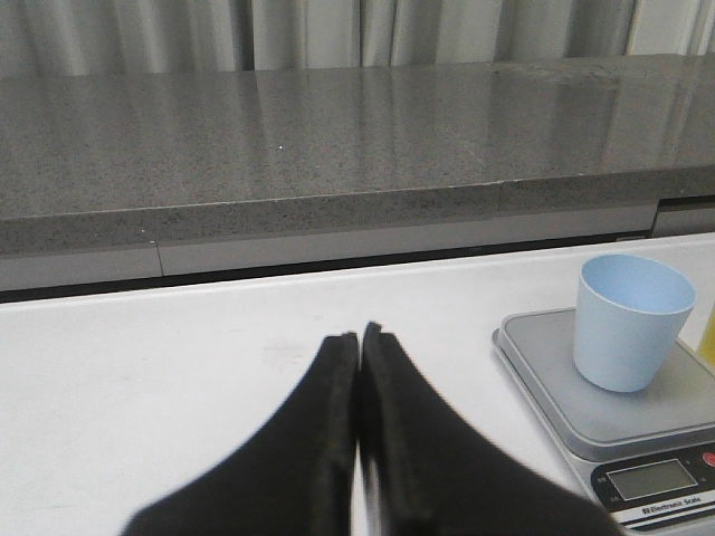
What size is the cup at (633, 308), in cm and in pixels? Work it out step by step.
True size ≈ 10.1 cm
Edges: (620, 391), (642, 257)
Size in pixels = √((642 − 620)² + (391 − 257)²) = 136 px
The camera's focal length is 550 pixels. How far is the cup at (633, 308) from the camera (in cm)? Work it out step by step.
Distance = focal length × true size / size in pixels = 550 × 10.1 / 136 = 40.8 cm
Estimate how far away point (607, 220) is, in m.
0.676
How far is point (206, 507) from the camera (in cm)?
6.0
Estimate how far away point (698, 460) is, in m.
0.371
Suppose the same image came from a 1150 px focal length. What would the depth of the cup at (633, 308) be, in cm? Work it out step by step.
Distance = focal length × true size / size in pixels = 1150 × 10.1 / 136 = 85.4 cm
